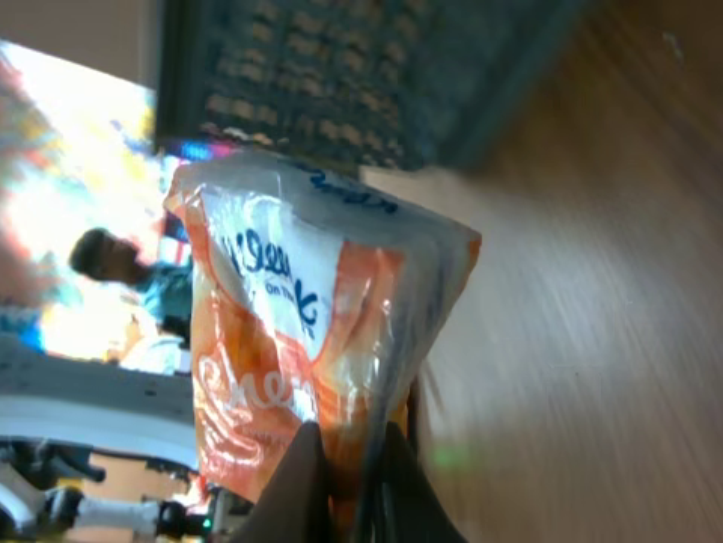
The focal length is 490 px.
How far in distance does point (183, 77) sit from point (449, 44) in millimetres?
194

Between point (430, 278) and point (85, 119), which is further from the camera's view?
point (85, 119)

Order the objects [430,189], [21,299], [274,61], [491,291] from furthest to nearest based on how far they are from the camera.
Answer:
[21,299], [430,189], [491,291], [274,61]

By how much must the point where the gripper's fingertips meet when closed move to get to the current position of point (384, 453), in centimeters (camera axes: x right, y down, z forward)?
(0.7, -0.5, -1.5)

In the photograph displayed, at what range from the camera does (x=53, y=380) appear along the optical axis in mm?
350

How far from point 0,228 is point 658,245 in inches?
115.97

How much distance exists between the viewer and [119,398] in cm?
35.9

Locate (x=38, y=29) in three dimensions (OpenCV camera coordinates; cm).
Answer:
(-44.1, -33.0, 64.5)

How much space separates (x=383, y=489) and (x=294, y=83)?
1.130ft

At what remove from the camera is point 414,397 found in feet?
1.53

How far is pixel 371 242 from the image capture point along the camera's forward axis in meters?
0.08

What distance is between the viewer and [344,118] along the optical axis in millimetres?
399

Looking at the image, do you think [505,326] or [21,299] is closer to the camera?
[505,326]

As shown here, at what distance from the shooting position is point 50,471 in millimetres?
1095

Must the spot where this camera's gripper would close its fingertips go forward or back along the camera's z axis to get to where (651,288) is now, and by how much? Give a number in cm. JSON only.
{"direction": "forward", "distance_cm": 15.3}

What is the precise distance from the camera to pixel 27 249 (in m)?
2.50

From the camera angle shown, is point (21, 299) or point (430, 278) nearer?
point (430, 278)

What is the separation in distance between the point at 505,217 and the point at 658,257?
0.480ft

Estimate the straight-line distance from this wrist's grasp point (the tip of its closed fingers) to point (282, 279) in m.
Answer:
0.04

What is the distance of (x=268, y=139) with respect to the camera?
0.40 meters

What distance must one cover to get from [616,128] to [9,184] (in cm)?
274.8

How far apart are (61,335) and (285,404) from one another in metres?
3.22

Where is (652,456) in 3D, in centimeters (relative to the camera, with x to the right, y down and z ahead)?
(13.4, 8.5, 22.8)

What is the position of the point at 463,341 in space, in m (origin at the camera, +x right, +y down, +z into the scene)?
(0.083, 0.057, 0.405)

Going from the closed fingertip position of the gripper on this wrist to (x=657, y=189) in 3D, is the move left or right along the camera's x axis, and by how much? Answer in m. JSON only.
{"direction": "right", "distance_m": 0.157}

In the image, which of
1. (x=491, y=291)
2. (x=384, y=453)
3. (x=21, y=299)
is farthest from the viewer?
(x=21, y=299)

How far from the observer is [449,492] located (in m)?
0.38
